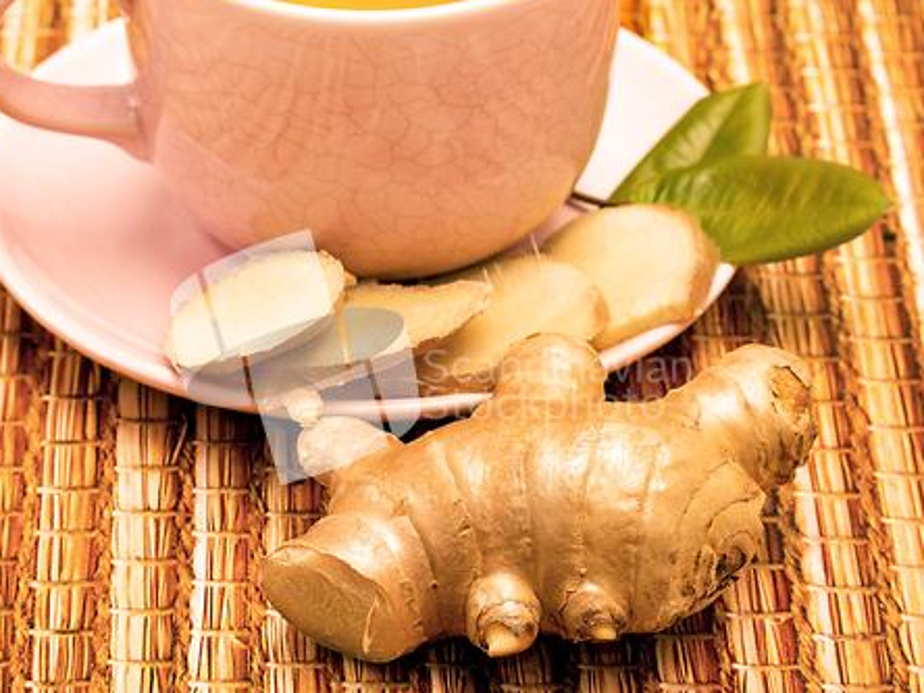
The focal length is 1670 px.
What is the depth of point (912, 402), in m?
0.318
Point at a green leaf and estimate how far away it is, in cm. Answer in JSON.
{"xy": [771, 204], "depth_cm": 31.8}
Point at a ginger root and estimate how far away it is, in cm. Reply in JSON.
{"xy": [544, 506], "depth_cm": 26.2}
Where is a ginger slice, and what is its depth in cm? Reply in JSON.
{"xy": [383, 327], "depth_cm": 29.1}
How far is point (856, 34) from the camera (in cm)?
39.3
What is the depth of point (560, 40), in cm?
27.5
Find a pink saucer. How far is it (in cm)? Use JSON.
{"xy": [148, 246], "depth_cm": 32.1}
